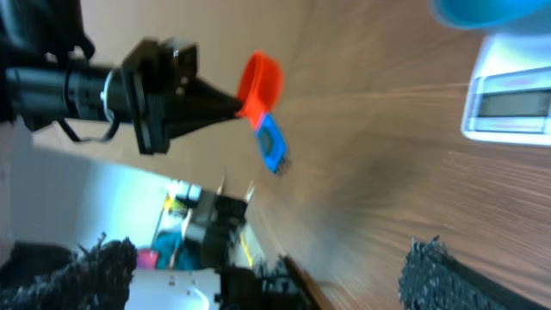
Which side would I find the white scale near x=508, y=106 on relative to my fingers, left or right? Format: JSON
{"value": "right"}

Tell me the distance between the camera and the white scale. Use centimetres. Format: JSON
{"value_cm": 25.0}

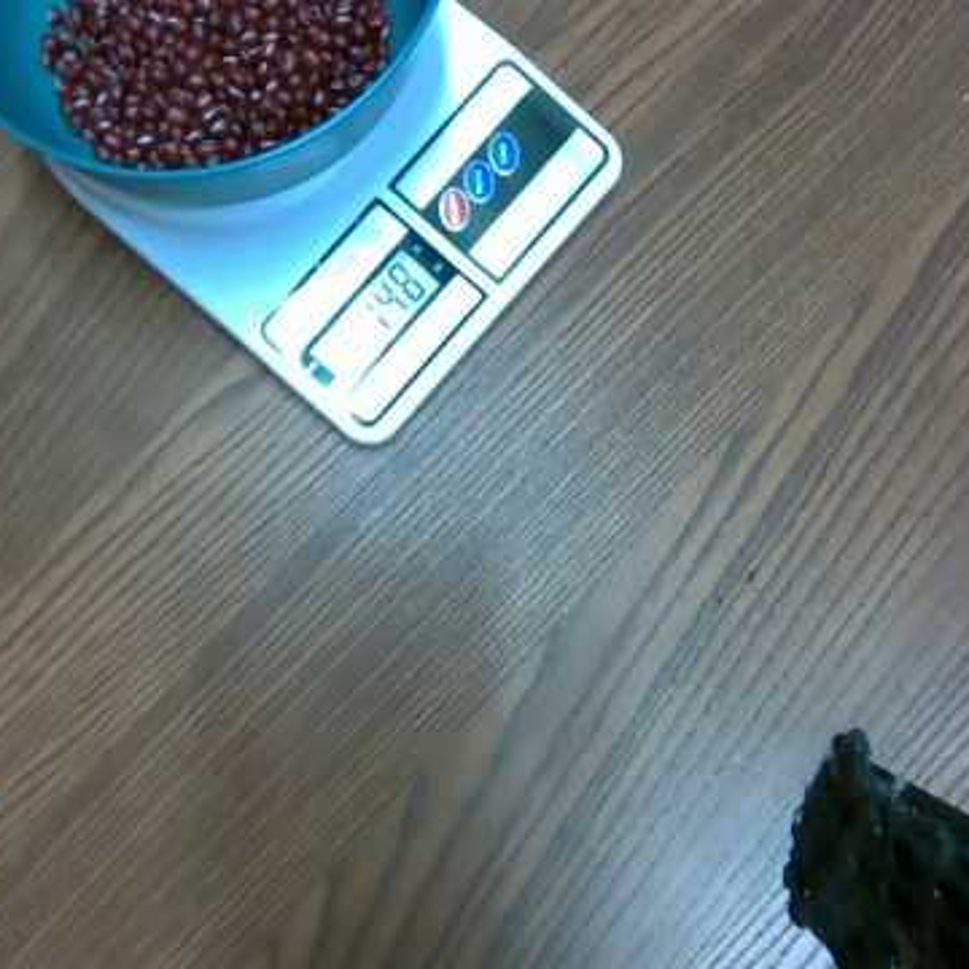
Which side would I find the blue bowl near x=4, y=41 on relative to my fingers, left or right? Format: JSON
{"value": "left"}

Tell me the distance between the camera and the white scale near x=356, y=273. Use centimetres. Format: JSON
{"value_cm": 32.3}

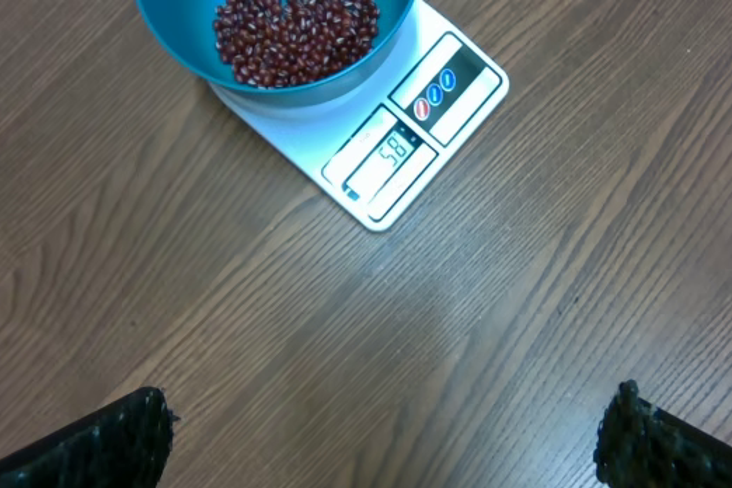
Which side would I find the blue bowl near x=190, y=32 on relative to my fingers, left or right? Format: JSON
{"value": "left"}

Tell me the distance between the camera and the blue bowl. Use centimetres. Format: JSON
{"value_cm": 28.8}

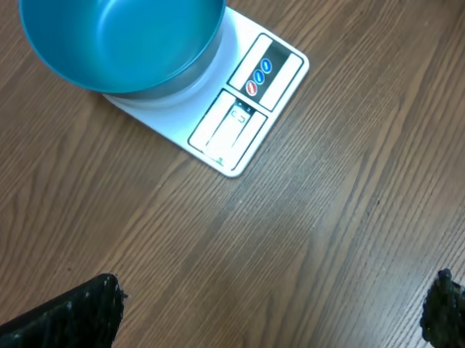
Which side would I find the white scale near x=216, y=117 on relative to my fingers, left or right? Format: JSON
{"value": "left"}

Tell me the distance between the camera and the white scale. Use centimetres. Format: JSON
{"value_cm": 32.6}

